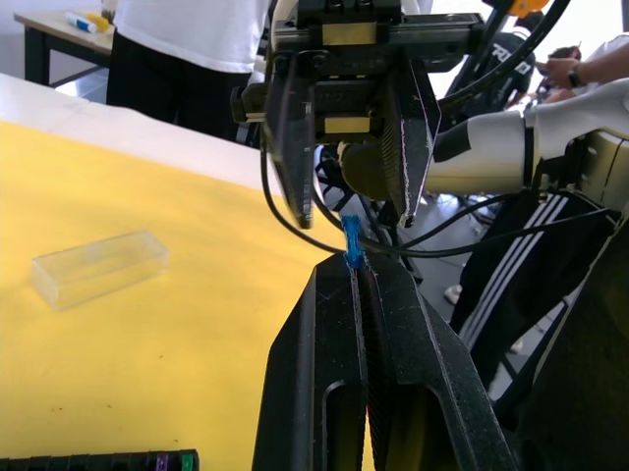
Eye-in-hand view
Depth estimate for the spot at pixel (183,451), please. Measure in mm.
I'd estimate 194 mm.

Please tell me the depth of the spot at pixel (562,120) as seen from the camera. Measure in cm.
Roughly 28.3 cm from the viewpoint.

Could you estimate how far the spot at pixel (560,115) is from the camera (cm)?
28.4 cm from the camera.

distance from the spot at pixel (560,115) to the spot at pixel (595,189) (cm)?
I get 6.1 cm.

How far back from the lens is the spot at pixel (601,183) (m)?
It's about 0.265 m away.

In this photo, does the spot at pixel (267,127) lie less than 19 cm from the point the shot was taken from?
Yes.

